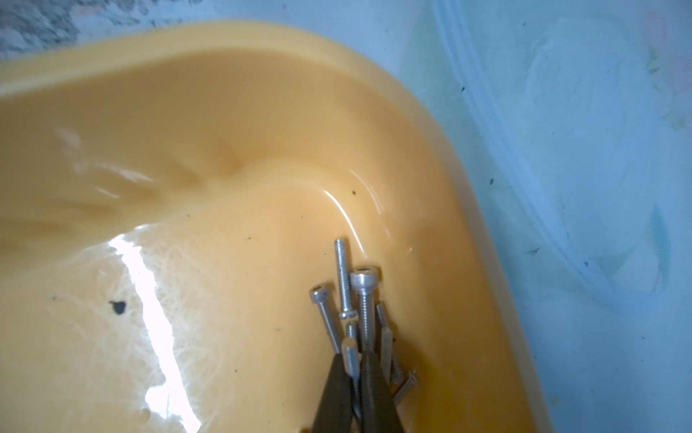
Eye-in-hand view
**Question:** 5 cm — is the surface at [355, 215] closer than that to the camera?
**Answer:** No.

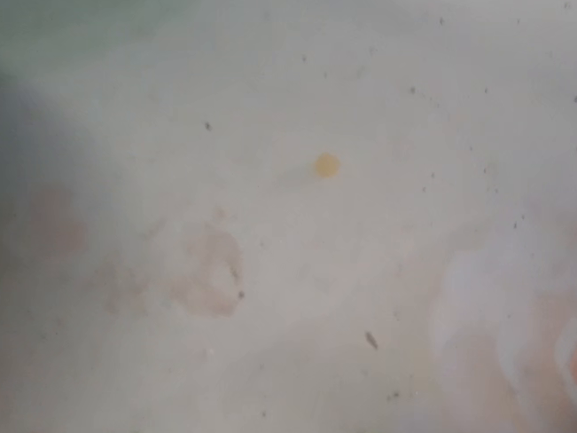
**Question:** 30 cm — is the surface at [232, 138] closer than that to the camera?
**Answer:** Yes.

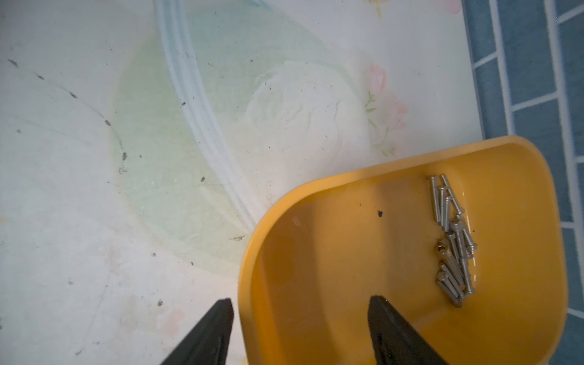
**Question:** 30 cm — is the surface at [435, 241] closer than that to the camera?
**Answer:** Yes.

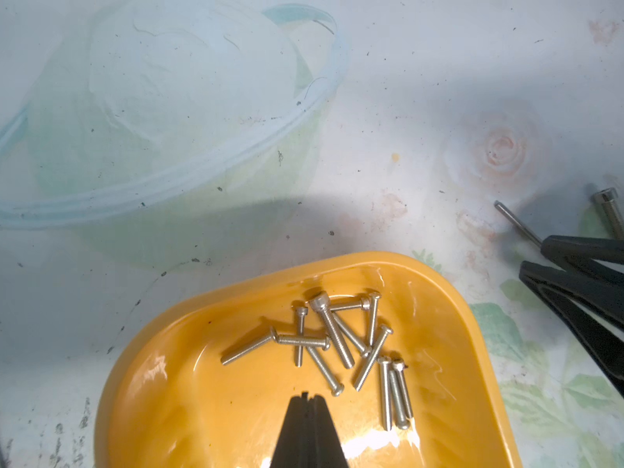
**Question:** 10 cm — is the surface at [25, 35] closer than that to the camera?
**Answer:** No.

